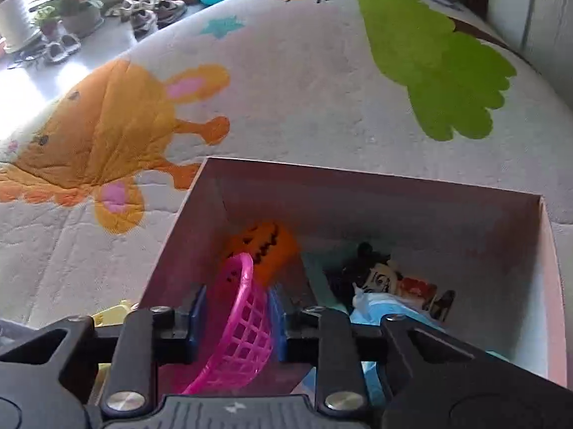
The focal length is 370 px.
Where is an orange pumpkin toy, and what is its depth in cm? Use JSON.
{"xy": [263, 249], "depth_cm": 20.8}
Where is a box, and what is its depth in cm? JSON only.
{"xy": [549, 267], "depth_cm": 13.2}
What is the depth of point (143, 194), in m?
0.295
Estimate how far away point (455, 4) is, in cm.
37.7
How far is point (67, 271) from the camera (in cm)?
26.0
